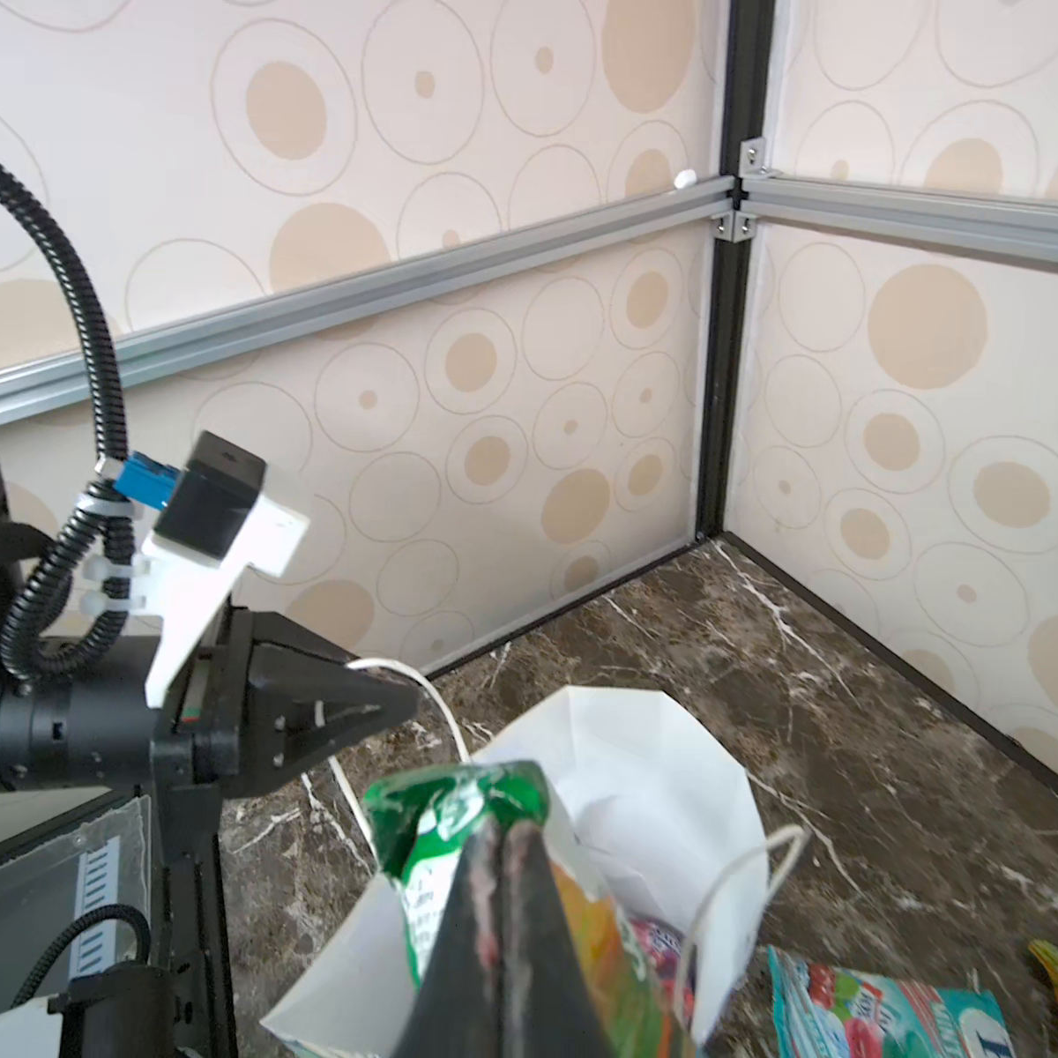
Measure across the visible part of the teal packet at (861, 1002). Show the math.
Physical size ~ 14.9 cm
Edge pixels: (774, 1002), (996, 1002)
Size in pixels = 996 - 774 = 222 px
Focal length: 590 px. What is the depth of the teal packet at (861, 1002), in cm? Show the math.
Depth = focal length * physical size / size in pixels = 590 * 14.9 / 222 = 39.6 cm
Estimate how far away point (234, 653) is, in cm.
24.3
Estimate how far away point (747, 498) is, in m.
0.82
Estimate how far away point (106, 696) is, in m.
0.23
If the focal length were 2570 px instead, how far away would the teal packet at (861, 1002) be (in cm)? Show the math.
Depth = focal length * physical size / size in pixels = 2570 * 14.9 / 222 = 172.5 cm
